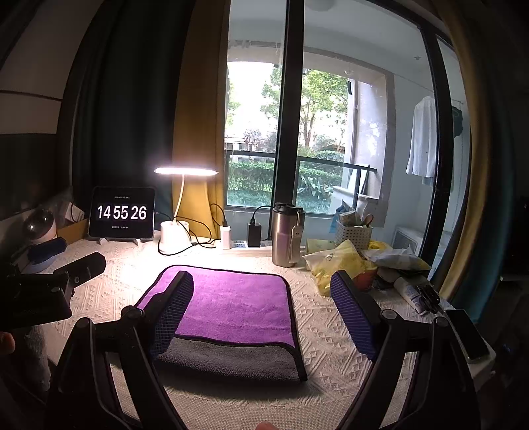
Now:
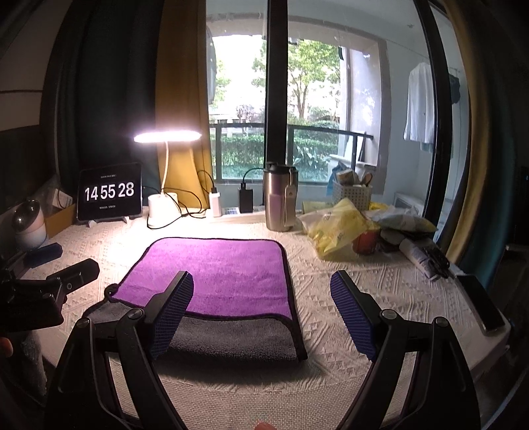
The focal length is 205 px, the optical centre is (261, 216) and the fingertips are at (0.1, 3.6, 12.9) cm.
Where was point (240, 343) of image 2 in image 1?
[251, 365]
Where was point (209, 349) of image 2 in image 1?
[225, 370]
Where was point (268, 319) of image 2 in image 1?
[274, 346]
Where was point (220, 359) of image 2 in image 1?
[234, 379]
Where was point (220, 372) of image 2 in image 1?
[232, 389]
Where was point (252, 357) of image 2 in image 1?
[261, 378]
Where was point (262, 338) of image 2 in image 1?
[269, 363]
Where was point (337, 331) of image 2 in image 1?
[333, 359]
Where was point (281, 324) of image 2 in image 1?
[286, 351]
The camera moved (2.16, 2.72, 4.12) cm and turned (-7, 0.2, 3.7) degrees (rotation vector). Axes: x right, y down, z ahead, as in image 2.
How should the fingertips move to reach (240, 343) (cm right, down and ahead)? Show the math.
Match in image 1: (251, 365)
Lens distortion: too large to triangulate
Depth ≈ 19.8 cm
Right of the camera ≈ -2.5 cm
Down from the camera ≈ 14.3 cm
Offset = (right, down, depth) − fingertips = (-2.5, 14.3, 19.8) − (0.1, 3.6, 12.9) = (-2.6, 10.7, 6.9) cm
Would closing now pinch that exact spot? no
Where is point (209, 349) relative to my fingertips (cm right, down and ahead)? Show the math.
Match in image 1: (225, 370)
Lens distortion: too large to triangulate
Depth ≈ 18.2 cm
Right of the camera ≈ -5.6 cm
Down from the camera ≈ 14.4 cm
Offset = (right, down, depth) − fingertips = (-5.6, 14.4, 18.2) − (0.1, 3.6, 12.9) = (-5.7, 10.8, 5.3) cm
Would closing now pinch that exact spot? no
